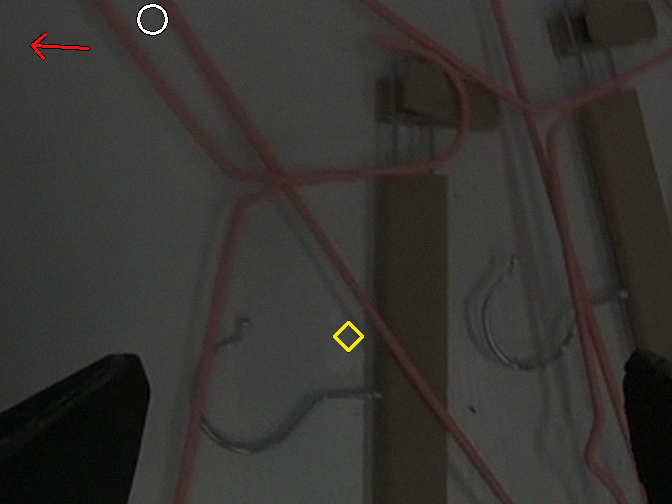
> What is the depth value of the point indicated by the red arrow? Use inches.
12.8 inches
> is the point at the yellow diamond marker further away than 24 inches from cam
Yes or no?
no
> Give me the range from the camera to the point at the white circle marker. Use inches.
13.3 inches
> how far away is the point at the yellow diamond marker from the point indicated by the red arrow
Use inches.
6.7 inches
